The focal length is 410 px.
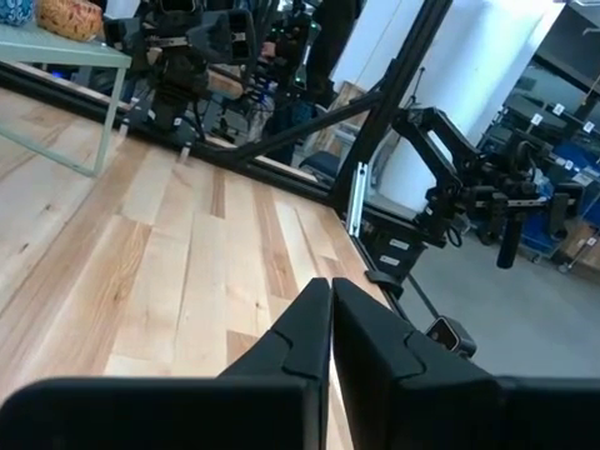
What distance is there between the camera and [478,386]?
1.51 inches

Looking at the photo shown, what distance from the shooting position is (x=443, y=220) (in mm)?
949

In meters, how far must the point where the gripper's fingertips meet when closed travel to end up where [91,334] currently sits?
0.261

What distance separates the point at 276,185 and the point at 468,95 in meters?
3.396

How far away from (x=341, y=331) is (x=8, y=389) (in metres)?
0.249

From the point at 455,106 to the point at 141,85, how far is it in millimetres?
3565

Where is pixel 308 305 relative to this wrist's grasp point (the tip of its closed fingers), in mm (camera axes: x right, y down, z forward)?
(-7, -3, -24)

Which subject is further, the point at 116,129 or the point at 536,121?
the point at 536,121

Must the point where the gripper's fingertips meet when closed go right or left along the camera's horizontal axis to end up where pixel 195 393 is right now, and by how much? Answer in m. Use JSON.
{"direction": "left", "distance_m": 0.018}

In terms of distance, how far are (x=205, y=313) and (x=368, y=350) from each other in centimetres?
33.2

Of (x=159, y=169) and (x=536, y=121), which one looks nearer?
(x=159, y=169)

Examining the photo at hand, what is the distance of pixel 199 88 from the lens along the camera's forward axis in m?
0.689

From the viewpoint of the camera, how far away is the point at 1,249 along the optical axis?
13.28 inches

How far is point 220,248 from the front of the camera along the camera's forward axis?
19.89 inches

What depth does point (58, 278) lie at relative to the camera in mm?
336

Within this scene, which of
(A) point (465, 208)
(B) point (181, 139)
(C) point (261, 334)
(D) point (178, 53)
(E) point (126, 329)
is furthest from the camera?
(A) point (465, 208)

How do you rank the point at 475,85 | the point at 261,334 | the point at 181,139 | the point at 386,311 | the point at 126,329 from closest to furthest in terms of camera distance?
1. the point at 386,311
2. the point at 126,329
3. the point at 261,334
4. the point at 181,139
5. the point at 475,85

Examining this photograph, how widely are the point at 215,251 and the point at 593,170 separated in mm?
5117

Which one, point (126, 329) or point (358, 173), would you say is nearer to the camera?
point (126, 329)

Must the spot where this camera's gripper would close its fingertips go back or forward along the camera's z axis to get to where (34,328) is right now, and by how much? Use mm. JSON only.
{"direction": "forward", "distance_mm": 174}

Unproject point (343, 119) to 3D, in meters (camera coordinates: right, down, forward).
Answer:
(0.082, -0.202, 0.779)

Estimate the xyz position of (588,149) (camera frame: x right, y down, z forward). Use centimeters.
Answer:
(307.7, -80.8, 432.9)

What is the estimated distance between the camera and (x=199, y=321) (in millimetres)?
366

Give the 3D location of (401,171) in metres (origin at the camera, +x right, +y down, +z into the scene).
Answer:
(0.859, -0.448, 3.436)

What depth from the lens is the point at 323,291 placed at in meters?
0.095

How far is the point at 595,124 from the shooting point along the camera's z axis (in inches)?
167.11

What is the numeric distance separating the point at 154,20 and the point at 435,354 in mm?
579
